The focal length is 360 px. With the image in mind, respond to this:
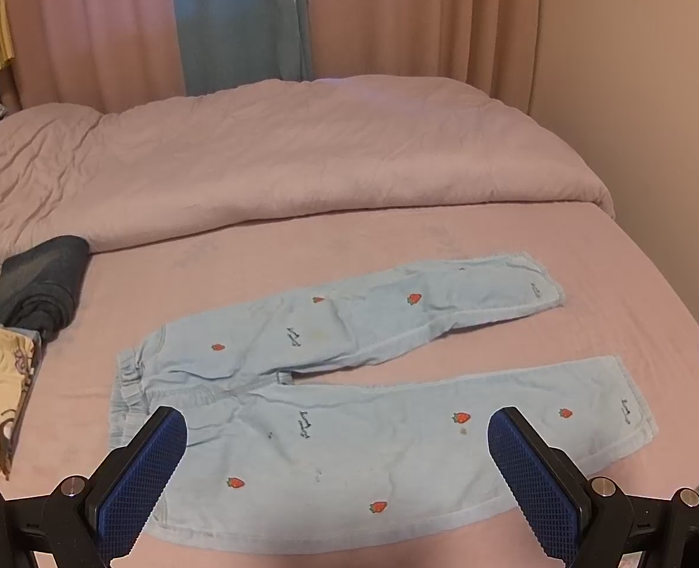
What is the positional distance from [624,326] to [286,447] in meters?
0.528

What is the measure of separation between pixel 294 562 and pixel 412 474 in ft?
0.487

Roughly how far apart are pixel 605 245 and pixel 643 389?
0.337 metres

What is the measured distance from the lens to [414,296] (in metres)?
0.481

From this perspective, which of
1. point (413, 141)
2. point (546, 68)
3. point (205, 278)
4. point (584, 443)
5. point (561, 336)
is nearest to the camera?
point (584, 443)

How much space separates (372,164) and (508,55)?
108.7 centimetres

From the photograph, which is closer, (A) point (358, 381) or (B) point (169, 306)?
(A) point (358, 381)

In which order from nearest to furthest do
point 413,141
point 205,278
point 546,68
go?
point 205,278 < point 413,141 < point 546,68

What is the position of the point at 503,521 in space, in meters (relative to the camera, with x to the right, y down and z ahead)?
(0.157, 0.236, 0.281)

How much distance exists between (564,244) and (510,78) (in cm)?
106.3

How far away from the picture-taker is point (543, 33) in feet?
3.498

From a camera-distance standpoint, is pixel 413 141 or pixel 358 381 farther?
pixel 413 141

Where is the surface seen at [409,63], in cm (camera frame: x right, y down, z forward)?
(23.2, -84.8, 118.4)

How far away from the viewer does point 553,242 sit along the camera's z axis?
603mm

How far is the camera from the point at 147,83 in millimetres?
1075

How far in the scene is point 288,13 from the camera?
953mm

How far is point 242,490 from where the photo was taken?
31.0 cm

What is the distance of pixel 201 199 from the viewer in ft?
2.018

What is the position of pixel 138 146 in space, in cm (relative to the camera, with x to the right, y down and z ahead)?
(-59.5, -40.0, 84.9)

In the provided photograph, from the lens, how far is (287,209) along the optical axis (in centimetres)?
64.7

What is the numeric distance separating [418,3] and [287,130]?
815 mm

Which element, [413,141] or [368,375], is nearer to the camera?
[368,375]

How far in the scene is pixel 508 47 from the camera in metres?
1.154
